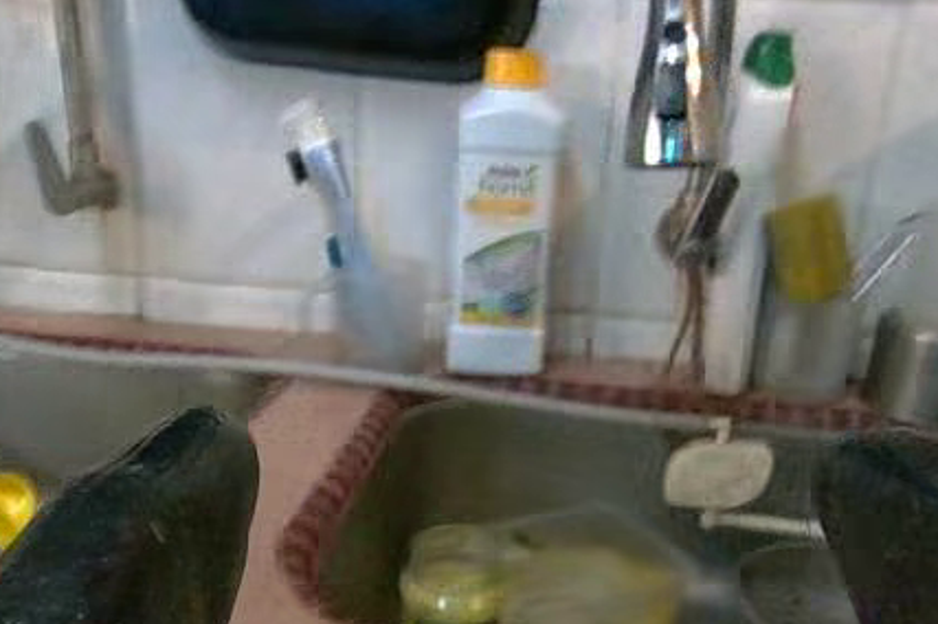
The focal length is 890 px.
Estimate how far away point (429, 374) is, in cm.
63.6
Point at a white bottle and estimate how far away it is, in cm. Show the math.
Location: (510, 124)
Endpoints: (497, 375), (516, 48)
Span in pixels = √((516 - 497)² + (375 - 48)²) = 328 px
Actual span ≈ 22.4 cm
Depth = focal length · actual span / span in pixels = 890 · 22.4 / 328 = 60.8 cm
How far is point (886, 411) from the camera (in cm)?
62.0
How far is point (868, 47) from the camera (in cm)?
60.4
